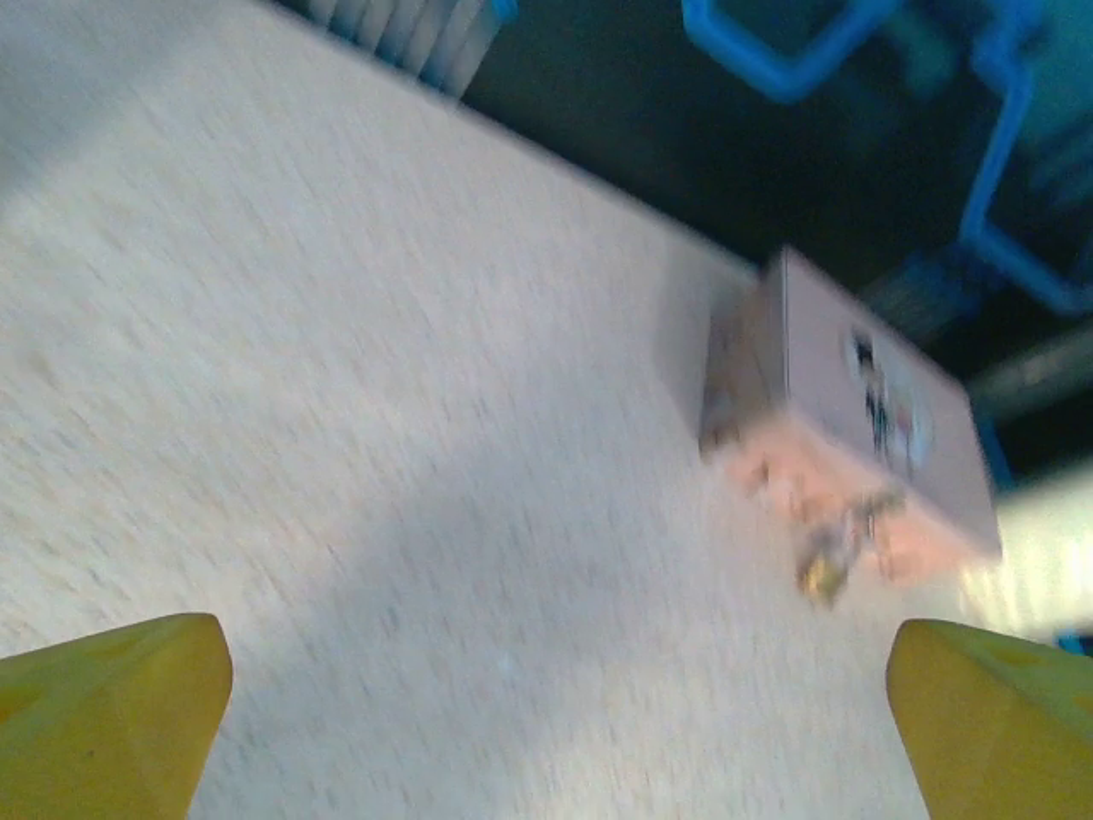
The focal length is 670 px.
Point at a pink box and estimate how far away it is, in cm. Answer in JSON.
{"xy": [825, 414], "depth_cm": 46.1}
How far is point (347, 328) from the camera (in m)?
0.383
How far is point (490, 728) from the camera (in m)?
0.322
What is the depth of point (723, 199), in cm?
63.4
